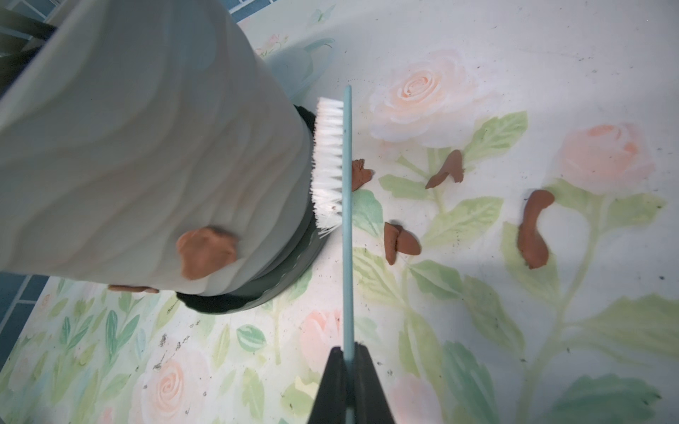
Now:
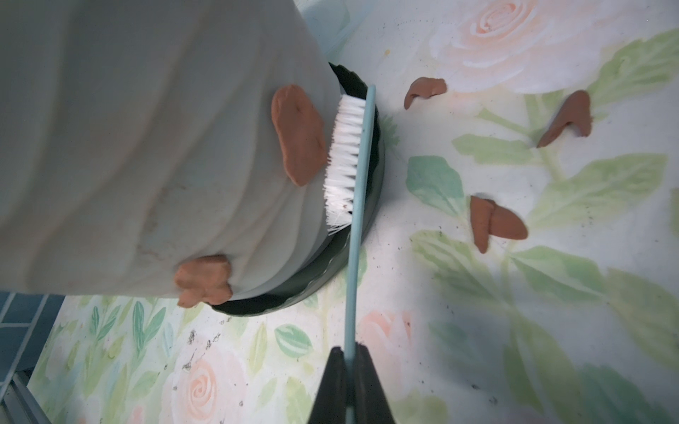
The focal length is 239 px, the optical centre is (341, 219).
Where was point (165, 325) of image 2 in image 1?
[138, 331]
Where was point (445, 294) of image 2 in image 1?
[364, 295]
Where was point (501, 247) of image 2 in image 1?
[403, 260]
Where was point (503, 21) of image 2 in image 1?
[419, 90]
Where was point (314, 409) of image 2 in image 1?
on the gripper
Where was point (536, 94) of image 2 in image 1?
[435, 148]
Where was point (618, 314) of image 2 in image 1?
[467, 306]
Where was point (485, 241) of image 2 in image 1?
[392, 256]
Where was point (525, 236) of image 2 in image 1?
[419, 253]
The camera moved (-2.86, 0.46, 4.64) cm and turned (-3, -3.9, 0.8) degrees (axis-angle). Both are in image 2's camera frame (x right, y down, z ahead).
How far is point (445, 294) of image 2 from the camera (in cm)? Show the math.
Match in image 1: (364, 295)
Lens distortion: small
Without the rotation = (364, 295) rotated by (3, 3.9, -0.8) degrees = (381, 282)
Parallax in x = 381 - 445 = -64 px
Pixels from centre = 381 - 341 = 40 px
Depth = (focal length × move right - pixels from centre × move ahead) / parallax = (239 × (-2.86) - 40 × 4.64) / (-64) = (-683.54 - 185.6) / (-64) = -869.14 / (-64) = 13.6 cm
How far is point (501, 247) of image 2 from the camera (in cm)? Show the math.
Match in image 1: (403, 260)
Lens distortion: small
Without the rotation = (403, 260) rotated by (3, 3.9, -0.8) degrees = (421, 247)
Parallax in x = 421 - 501 = -80 px
Pixels from centre = 421 - 341 = 80 px
Depth = (focal length × move right - pixels from centre × move ahead) / parallax = (239 × (-2.86) - 80 × 4.64) / (-80) = (-683.54 - 371.2) / (-80) = -1054.74 / (-80) = 13.2 cm
